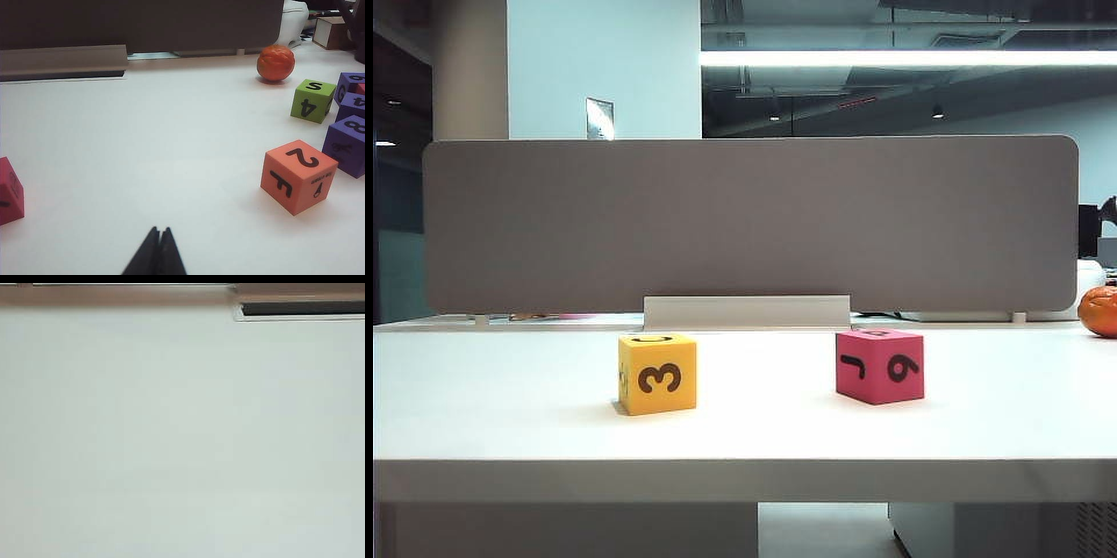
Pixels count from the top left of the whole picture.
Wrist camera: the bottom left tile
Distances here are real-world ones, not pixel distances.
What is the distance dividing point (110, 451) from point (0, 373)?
0.615ft

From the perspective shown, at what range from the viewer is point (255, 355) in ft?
1.830

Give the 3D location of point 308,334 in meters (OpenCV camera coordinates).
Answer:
(0.149, -0.101, 0.604)

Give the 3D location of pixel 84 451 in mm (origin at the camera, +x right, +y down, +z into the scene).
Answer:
(-77, 24, 408)

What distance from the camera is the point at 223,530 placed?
333 millimetres

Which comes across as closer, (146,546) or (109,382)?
(146,546)

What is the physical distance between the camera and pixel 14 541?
12.86 inches

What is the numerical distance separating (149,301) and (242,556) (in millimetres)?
471

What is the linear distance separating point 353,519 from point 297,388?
7.03 inches

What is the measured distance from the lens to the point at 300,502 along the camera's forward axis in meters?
0.356

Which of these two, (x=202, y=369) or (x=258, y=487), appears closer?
(x=258, y=487)

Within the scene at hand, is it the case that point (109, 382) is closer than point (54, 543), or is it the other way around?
point (54, 543)

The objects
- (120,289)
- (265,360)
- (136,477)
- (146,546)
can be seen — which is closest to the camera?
(146,546)

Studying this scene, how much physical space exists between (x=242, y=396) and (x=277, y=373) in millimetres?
61

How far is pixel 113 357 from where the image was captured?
1.818 ft

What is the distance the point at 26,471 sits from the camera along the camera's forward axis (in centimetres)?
38.6

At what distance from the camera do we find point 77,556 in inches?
12.41

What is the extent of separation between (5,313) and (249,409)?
0.388 meters

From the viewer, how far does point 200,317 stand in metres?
0.655

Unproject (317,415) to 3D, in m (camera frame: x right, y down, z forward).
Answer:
(0.118, -0.005, 0.451)

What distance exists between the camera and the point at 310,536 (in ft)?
1.080

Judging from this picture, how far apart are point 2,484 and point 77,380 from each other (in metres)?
0.163

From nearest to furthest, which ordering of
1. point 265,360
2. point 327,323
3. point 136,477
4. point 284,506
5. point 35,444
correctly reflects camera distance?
point 284,506
point 136,477
point 35,444
point 265,360
point 327,323
